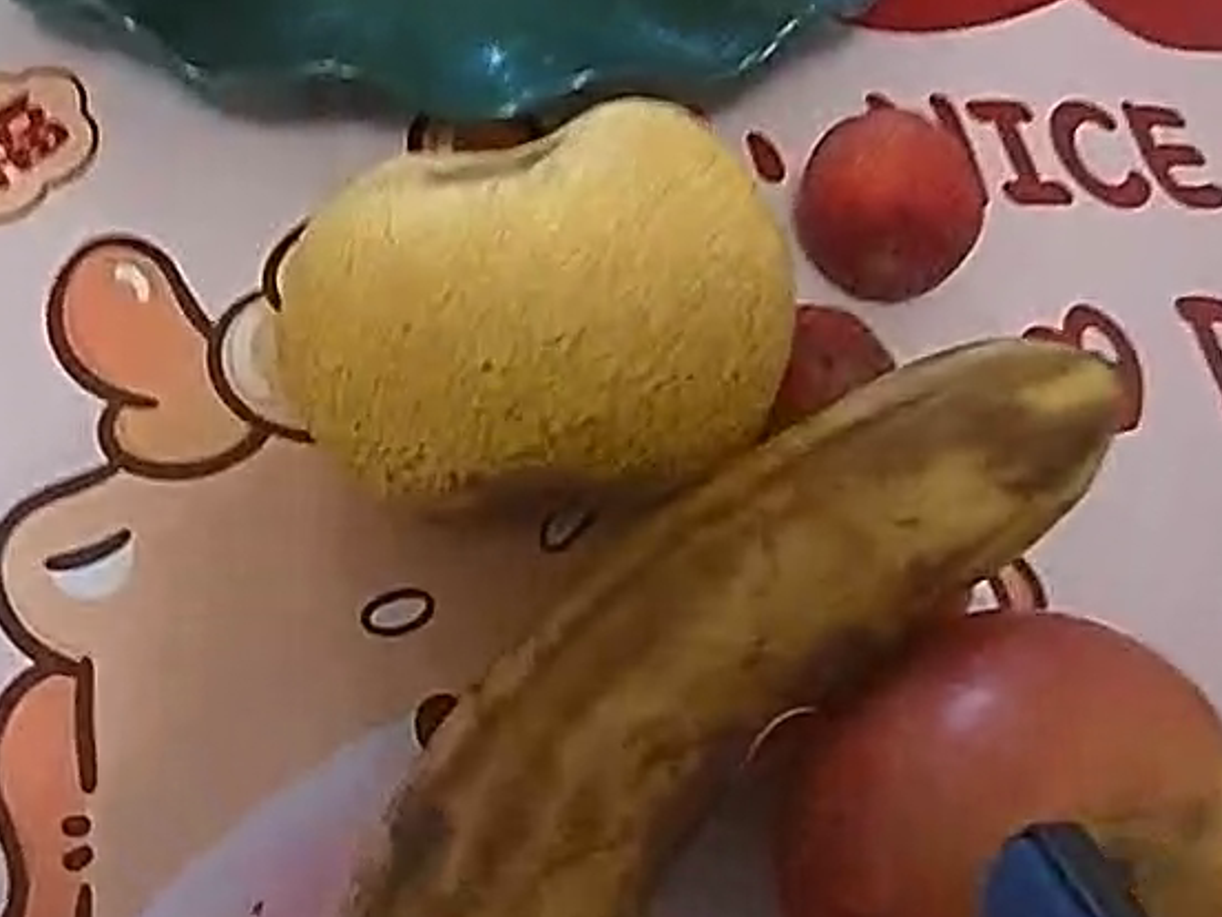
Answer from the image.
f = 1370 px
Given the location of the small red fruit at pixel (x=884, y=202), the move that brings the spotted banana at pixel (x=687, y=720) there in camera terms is 4.7 cm right, 7.8 cm up and 6.5 cm forward.
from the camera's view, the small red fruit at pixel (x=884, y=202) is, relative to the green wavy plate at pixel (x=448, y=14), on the right.
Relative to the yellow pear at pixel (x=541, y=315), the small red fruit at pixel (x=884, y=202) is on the right in the image.
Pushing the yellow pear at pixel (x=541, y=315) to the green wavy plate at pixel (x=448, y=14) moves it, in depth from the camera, farther
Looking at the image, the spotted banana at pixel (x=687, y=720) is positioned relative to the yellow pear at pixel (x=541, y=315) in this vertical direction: down.
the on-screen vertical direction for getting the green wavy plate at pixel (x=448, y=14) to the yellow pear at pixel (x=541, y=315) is down
